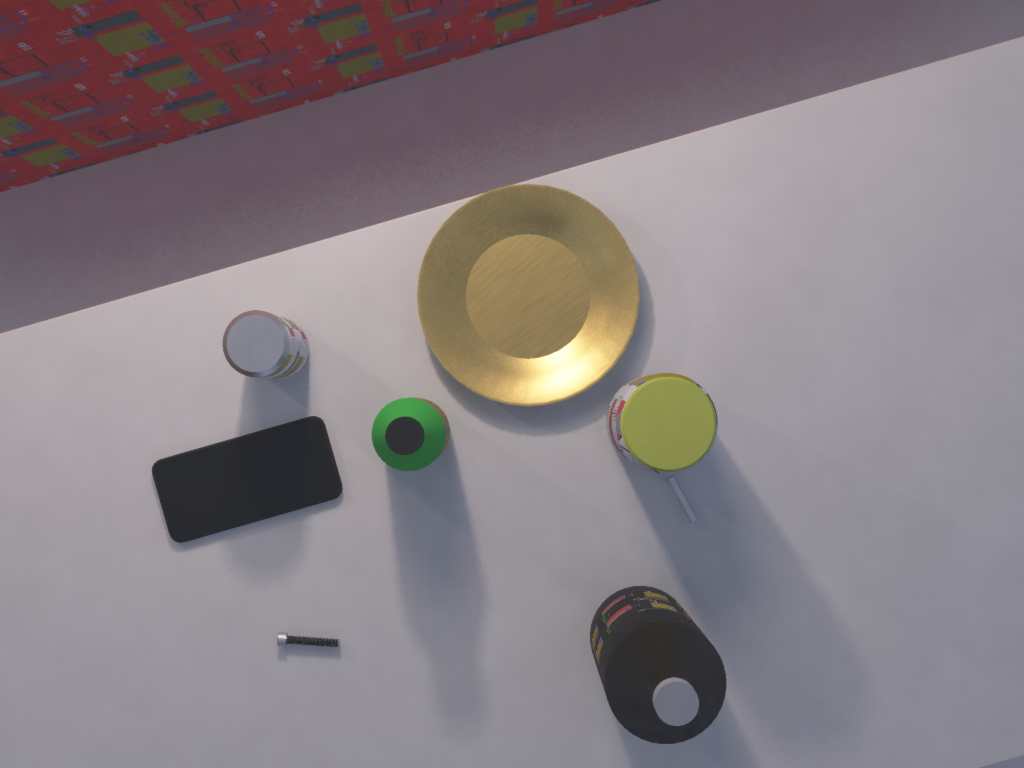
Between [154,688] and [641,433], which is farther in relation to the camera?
[154,688]

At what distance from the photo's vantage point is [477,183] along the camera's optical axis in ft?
7.308

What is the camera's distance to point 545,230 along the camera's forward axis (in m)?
1.408

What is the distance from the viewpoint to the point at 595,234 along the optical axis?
1398 millimetres

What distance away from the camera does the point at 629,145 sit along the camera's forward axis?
7.310 ft

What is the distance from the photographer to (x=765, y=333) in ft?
4.636

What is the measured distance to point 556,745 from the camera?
4.626 ft

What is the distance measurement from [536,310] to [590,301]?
0.047m

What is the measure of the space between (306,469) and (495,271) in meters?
0.236

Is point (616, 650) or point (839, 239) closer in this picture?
point (616, 650)

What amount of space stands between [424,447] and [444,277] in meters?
0.184

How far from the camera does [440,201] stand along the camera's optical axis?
222.7 centimetres

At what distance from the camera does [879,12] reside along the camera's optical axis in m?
2.230

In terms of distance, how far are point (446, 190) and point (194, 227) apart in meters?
0.348

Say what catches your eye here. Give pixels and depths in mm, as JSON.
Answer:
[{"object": "jar", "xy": [662, 423], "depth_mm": 1259}, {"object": "bottle", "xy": [410, 433], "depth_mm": 1259}]

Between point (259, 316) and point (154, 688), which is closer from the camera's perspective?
point (259, 316)

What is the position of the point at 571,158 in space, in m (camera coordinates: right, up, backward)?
(0.081, 0.309, -2.228)

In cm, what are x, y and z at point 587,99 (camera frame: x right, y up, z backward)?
(10.3, 38.9, -222.9)
